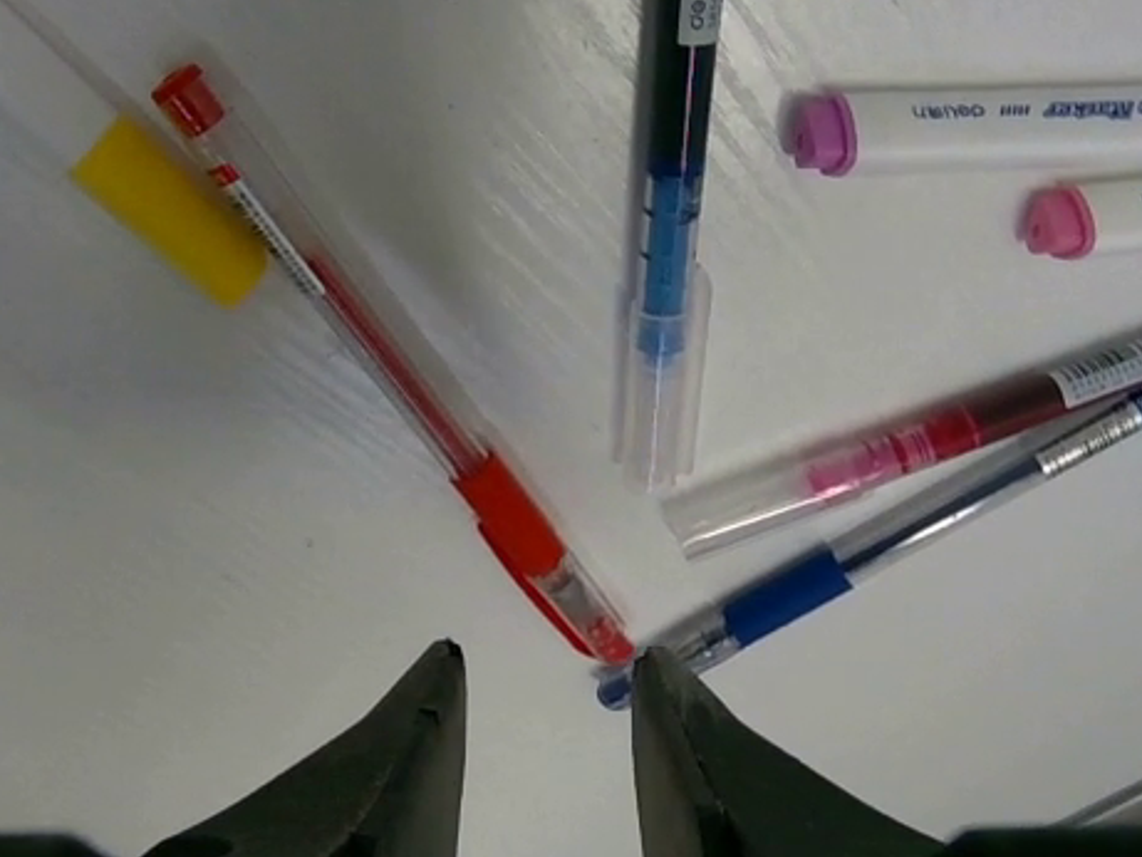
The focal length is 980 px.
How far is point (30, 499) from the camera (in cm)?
18.7
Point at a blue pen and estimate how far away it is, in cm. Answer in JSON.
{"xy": [813, 580], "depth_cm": 22.2}
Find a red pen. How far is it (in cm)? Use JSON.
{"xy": [330, 273], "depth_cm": 16.6}
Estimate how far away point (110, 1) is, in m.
0.136
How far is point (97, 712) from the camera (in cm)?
22.8
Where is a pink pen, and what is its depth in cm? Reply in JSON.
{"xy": [771, 494], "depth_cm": 20.6}
